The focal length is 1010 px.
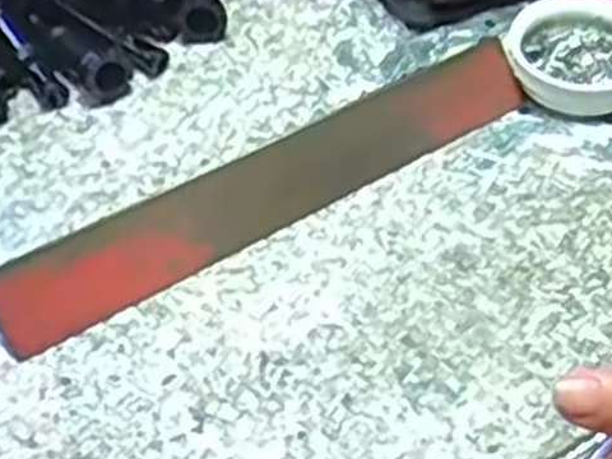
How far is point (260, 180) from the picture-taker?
1.515 feet

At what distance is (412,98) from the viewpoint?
490mm

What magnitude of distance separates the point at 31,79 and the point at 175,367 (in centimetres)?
18.9

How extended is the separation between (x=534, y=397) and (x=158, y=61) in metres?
0.268

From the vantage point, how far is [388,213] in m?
0.467

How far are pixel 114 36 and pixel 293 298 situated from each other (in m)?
0.187

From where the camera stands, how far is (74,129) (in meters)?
0.521

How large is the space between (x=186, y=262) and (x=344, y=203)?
2.98 inches

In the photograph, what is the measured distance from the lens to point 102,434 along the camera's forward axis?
0.399 metres

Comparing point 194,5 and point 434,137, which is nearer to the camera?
point 434,137

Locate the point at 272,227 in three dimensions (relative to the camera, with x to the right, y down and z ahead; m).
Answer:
(-0.013, 0.000, 0.465)

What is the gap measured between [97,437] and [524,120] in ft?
0.827

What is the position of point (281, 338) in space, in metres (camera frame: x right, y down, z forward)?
(-0.009, 0.045, 0.422)

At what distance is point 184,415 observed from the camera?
402 millimetres

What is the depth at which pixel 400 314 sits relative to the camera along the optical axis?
0.426m

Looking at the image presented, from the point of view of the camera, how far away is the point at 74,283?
0.435m

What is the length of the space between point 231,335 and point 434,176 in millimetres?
126

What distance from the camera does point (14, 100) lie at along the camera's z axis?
536mm

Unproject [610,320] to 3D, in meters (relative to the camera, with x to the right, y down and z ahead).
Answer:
(0.129, 0.038, 0.415)
